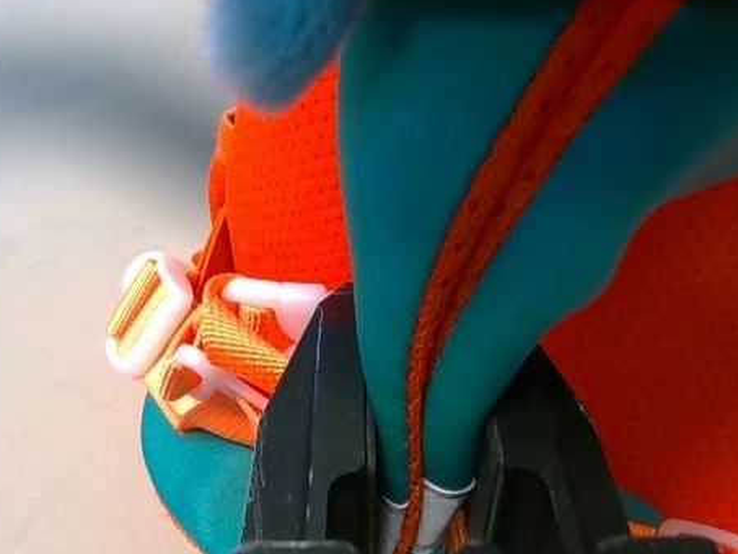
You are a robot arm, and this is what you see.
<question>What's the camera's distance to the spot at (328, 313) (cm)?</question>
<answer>I'd estimate 10.4 centimetres.</answer>
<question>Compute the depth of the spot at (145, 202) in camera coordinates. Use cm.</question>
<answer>Roughly 31.1 centimetres.</answer>
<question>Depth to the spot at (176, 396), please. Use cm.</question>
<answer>15.1 centimetres or so.</answer>
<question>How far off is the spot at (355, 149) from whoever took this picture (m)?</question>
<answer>0.067 metres from the camera.</answer>
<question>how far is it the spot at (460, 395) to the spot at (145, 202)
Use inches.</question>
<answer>Close to 10.4 inches.</answer>
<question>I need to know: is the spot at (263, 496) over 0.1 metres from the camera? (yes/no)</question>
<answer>no</answer>
